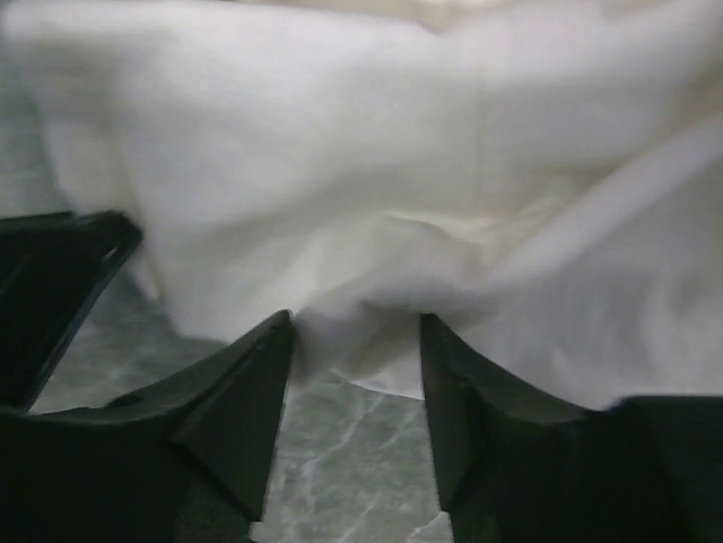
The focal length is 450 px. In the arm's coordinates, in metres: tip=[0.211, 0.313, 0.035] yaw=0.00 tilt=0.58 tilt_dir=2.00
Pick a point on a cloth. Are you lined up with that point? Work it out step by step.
Cloth: pixel (505, 174)
Where the gripper would land: (354, 324)
Error right in the image ≈ 0.044 m
Error up in the image ≈ 0.050 m
Image right, in the arm's axes = (cos(yaw), sin(yaw)) = (cos(0.00), sin(0.00)) = (1.000, 0.000)
Image up, in the arm's axes = (-sin(yaw), cos(yaw)) = (0.000, 1.000)
Move = error right × image right + error up × image up = 0.044 × (1.000, 0.000) + 0.050 × (0.000, 1.000) = (0.044, 0.050) m
New position = tip + move = (0.211, 0.313) + (0.044, 0.050) = (0.255, 0.363) m
Length of the move = √(0.044² + 0.050²) = 0.067 m
Lined up (within 0.02 m)? 0.067 ≥ 0.02, so no
